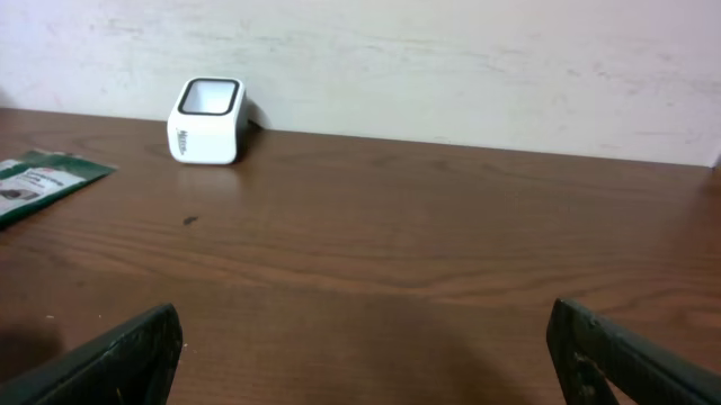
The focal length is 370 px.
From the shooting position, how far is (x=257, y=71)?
558 mm

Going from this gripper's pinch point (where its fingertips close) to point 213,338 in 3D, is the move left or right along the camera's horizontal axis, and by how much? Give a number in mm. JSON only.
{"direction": "left", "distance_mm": 106}

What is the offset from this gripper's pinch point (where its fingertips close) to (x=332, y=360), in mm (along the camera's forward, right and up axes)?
(165, -17, -79)

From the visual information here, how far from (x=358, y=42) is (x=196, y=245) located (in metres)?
0.36

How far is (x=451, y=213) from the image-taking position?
1.402 feet

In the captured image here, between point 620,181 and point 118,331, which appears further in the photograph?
point 620,181

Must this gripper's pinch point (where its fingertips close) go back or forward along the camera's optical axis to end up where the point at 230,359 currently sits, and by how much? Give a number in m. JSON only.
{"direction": "forward", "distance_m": 0.160}

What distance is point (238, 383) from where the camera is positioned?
0.24 meters

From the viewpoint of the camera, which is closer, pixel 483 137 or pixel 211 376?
pixel 211 376

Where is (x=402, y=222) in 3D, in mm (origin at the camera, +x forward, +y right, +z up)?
(406, 50, -24)

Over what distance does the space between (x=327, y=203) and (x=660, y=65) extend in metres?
0.51

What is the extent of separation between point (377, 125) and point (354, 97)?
59 mm

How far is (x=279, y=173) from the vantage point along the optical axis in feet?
1.58

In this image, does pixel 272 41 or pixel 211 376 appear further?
pixel 272 41

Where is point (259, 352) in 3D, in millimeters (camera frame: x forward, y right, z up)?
(262, -70, -109)

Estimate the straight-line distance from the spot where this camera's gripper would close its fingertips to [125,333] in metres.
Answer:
0.05

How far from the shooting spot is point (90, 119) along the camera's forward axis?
59.3cm

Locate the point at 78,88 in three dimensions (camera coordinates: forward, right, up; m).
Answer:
(0.592, -0.456, 0.185)

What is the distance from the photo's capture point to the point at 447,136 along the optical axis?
59.1 centimetres

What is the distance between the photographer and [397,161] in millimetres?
534

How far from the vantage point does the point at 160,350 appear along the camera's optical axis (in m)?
0.09

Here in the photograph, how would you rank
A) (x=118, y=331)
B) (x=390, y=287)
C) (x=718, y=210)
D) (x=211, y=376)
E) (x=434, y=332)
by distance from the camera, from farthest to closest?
(x=718, y=210), (x=390, y=287), (x=434, y=332), (x=211, y=376), (x=118, y=331)

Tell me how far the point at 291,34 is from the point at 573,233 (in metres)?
0.45

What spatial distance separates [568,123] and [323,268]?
1.525 ft

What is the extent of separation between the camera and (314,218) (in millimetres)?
403

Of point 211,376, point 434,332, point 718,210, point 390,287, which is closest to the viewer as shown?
point 211,376
